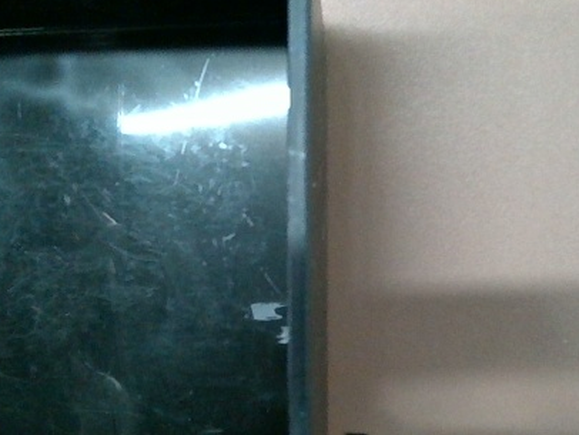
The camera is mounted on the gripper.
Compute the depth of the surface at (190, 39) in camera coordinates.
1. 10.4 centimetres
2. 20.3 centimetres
2. 20.3 centimetres
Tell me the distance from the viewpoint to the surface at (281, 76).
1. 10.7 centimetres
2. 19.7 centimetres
2. 19.7 centimetres
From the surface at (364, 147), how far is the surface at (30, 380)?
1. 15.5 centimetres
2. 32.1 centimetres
1. 15.5 centimetres
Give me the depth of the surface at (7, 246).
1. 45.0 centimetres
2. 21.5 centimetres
2. 21.5 centimetres
